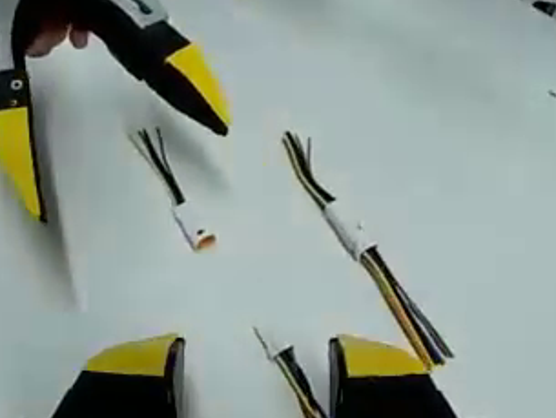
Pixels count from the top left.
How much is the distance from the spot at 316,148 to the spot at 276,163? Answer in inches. Roughly 1.2 inches
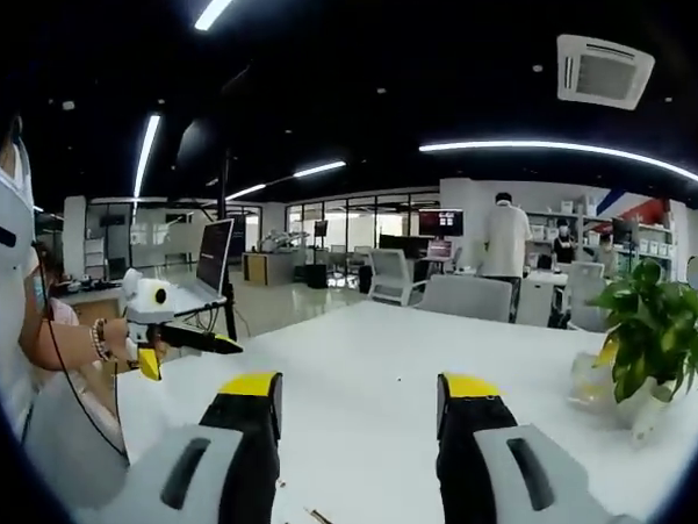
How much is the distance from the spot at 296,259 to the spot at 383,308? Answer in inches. Roughly 170.9 inches
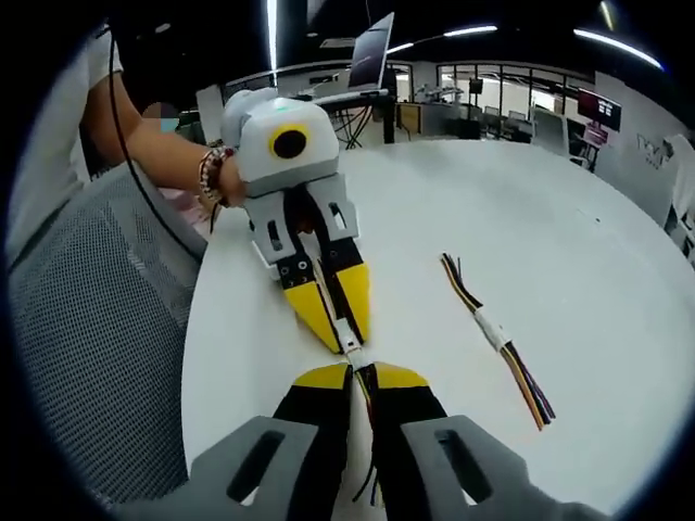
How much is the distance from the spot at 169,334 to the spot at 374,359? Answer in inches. Roughly 7.5 inches
